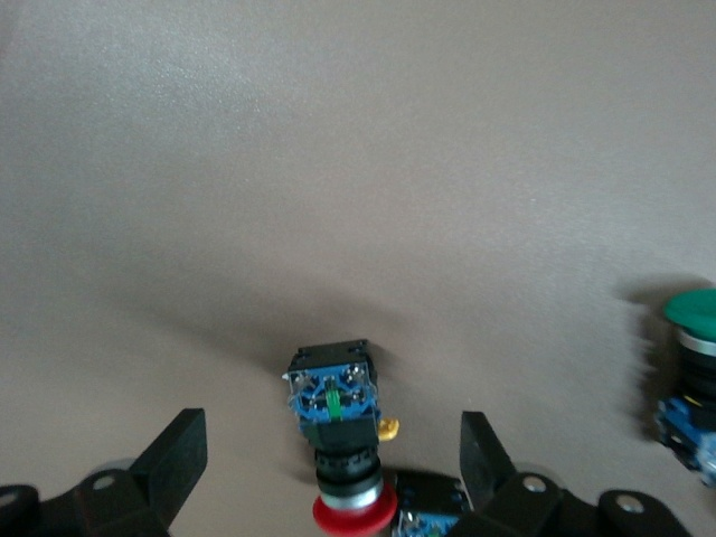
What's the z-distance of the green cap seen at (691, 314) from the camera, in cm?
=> The green cap seen at (691, 314) sits about 17.5 cm away.
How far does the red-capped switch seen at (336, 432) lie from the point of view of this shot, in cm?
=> Its depth is about 18.1 cm.
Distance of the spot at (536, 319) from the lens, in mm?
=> Estimated at 199 mm.
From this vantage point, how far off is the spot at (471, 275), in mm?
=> Estimated at 195 mm.
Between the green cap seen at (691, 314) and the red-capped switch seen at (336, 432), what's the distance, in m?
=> Approximately 0.154 m.
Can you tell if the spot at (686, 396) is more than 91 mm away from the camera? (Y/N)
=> Y
